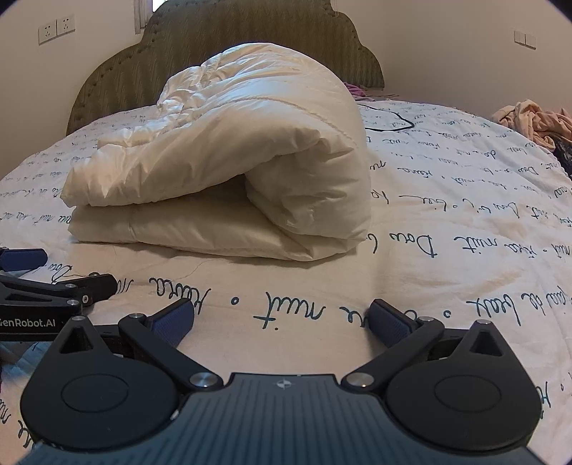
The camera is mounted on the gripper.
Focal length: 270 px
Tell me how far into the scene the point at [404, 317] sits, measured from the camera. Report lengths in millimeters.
~95 mm.

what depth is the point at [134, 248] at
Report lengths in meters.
~0.179 m.

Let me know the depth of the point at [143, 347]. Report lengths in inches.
~2.6 in.

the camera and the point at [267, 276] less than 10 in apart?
Yes.

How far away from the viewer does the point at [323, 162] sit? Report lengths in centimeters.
~13.1 cm.

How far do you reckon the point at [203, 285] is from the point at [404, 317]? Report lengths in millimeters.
~111 mm.

